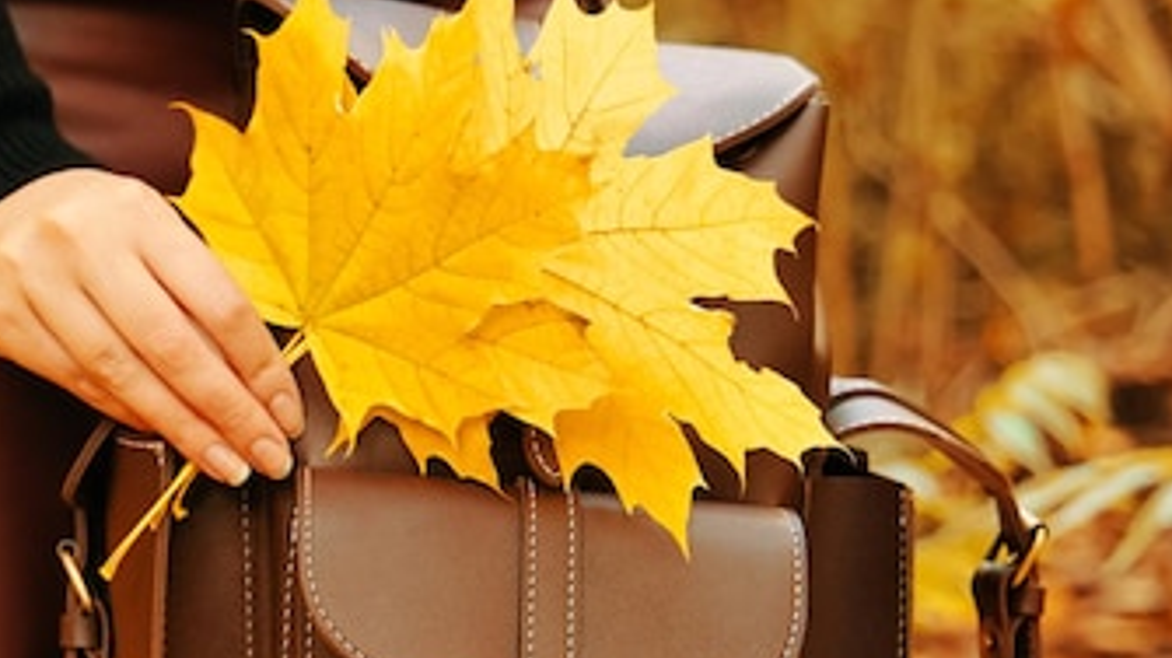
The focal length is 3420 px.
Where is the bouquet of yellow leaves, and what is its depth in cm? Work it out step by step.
Pixel: (502, 246)
Edge pixels: (194, 113), (823, 428)
Apparent size = sqrt((823 - 194)**2 + (428 - 113)**2) = 703 px
Actual size ~ 24.0 cm
Depth = focal length * actual size / apparent size = 3420 * 24.0 / 703 = 116.8 cm
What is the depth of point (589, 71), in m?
1.175
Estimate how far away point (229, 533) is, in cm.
118.7
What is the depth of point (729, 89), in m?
1.255
